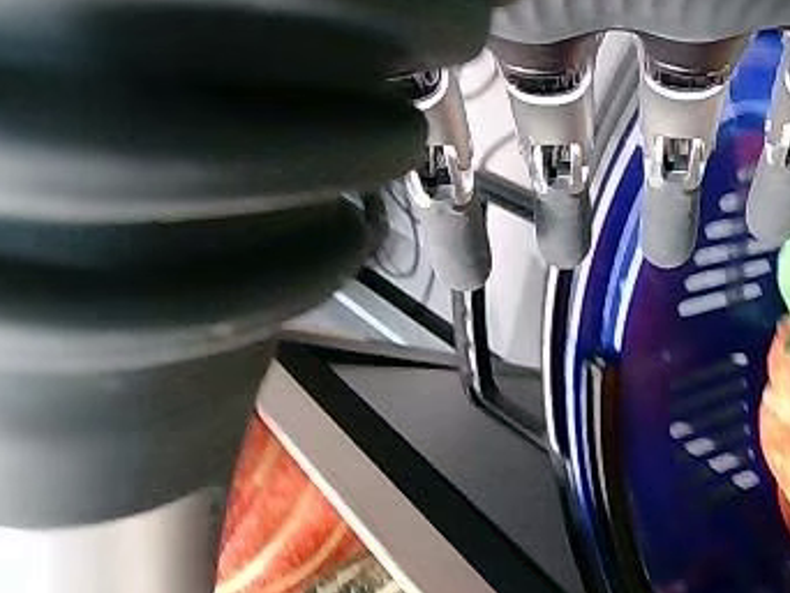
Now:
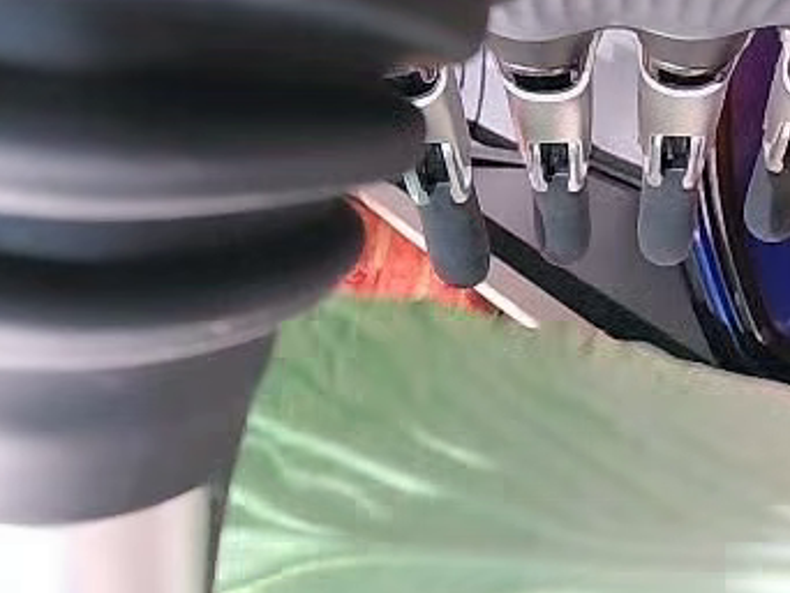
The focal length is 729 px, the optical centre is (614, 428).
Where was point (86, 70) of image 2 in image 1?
on the gripper
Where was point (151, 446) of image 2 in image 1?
on the gripper
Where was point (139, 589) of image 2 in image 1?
on the gripper
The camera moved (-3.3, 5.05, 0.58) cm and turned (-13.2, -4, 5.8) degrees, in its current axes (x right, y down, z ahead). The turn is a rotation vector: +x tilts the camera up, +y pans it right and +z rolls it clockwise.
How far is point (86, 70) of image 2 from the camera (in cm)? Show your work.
In image 1: it moves with the camera, so can't triangulate
Depth ~ 4.0 cm
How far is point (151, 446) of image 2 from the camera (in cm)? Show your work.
In image 1: it moves with the camera, so can't triangulate
Depth ~ 5.6 cm
